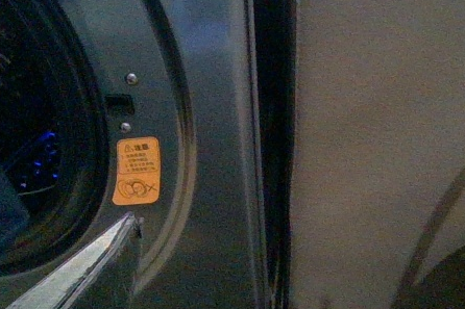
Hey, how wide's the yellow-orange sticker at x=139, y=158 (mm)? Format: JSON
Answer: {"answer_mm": 33}
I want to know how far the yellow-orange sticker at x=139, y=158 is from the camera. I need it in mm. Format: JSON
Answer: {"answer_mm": 299}
